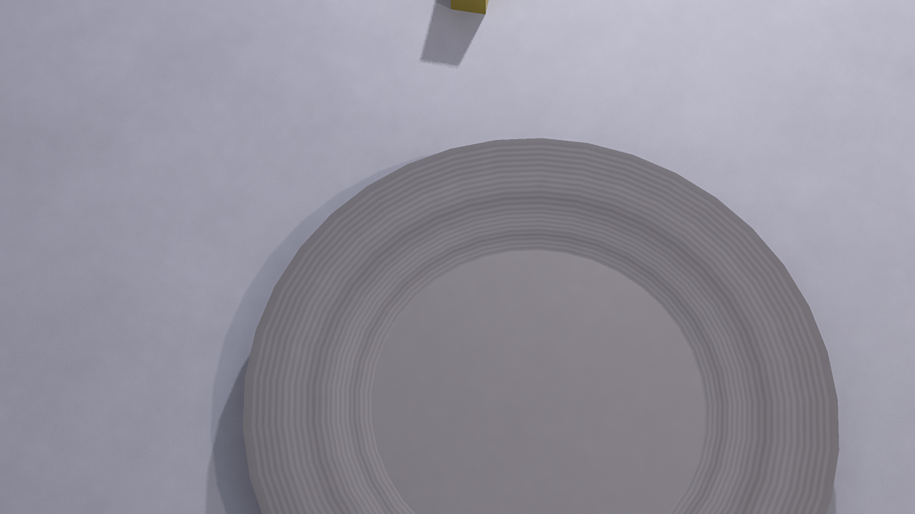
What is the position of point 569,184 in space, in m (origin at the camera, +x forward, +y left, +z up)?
(0.529, -0.055, 0.036)

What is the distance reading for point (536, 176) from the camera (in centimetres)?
53.1

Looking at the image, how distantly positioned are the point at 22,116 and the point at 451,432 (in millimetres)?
284

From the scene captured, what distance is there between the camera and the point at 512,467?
476mm

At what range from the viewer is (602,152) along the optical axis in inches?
20.94

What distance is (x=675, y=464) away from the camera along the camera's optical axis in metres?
0.477

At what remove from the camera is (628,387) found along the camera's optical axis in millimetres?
492

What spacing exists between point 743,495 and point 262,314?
0.228 metres

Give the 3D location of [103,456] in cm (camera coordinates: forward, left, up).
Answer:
(48.4, 15.9, -9.0)

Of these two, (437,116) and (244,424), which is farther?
(437,116)

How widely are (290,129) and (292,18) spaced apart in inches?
2.85

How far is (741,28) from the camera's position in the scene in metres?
0.587

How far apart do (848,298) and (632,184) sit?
116 millimetres

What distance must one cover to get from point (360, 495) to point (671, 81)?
271 millimetres

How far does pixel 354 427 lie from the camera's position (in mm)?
482

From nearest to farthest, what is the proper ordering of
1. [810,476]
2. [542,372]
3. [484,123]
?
1. [810,476]
2. [542,372]
3. [484,123]

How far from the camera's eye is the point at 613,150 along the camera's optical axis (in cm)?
53.2

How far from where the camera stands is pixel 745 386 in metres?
0.486

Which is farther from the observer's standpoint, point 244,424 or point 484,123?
point 484,123

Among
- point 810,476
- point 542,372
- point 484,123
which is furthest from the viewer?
point 484,123

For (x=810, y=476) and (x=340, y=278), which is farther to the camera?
(x=340, y=278)

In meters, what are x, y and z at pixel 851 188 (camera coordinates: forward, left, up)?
(0.542, -0.198, 0.035)

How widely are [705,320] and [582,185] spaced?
88 millimetres
